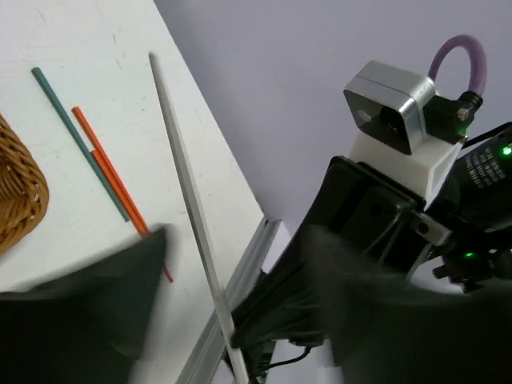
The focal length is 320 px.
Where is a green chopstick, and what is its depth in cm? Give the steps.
Position in the image: (36, 71)
Endpoints: (34, 68), (128, 221)
Apparent span = √((128 − 34)² + (221 − 68)²) = 180 px
Physical span ≈ 19.0 cm
Depth = focal length × physical span / apparent span = 320 × 19.0 / 180 = 33.8 cm
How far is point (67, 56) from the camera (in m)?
0.369
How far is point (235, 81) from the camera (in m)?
0.665
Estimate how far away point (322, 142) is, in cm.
67.6
